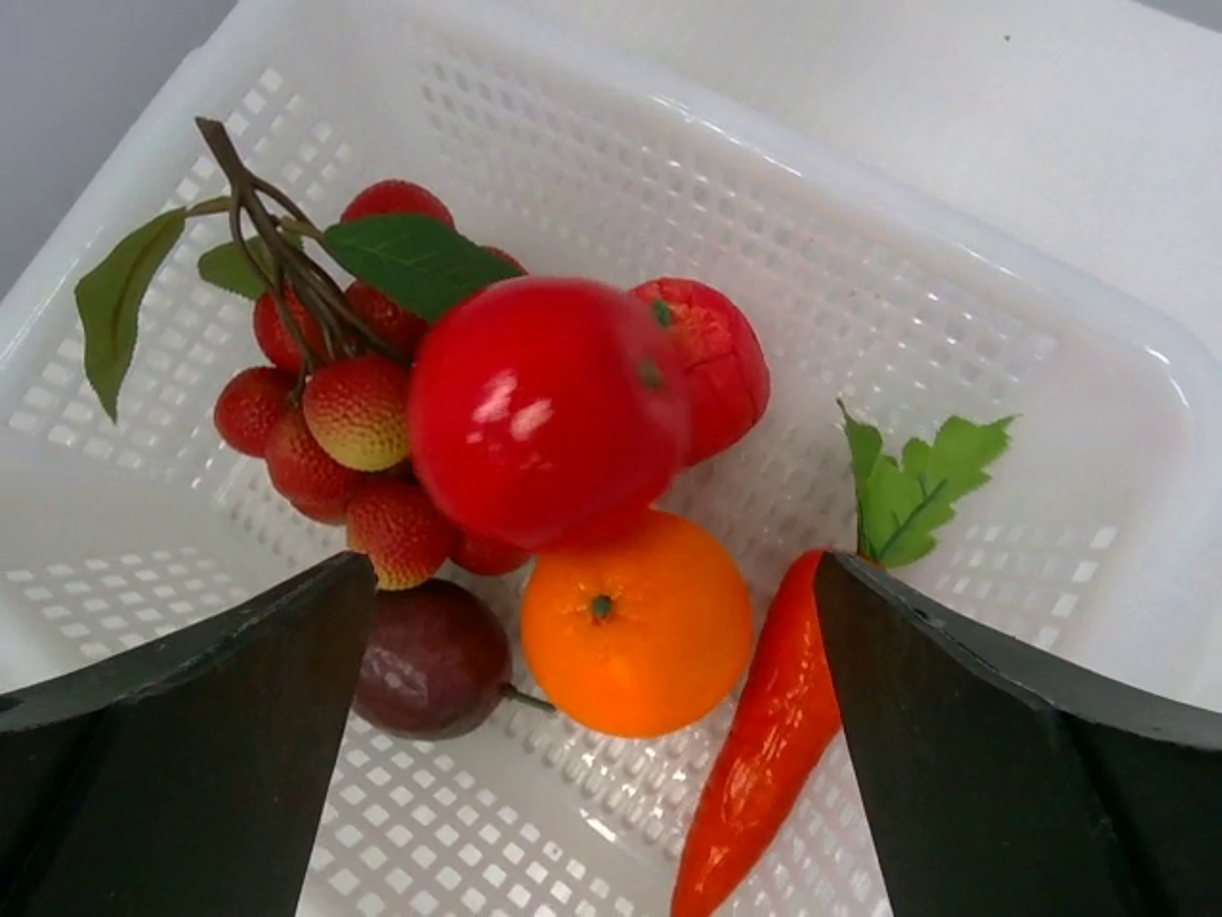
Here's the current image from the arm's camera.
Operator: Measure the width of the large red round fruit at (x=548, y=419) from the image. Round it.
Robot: 0.08 metres
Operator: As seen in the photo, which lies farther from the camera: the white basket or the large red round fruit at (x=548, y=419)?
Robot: The white basket
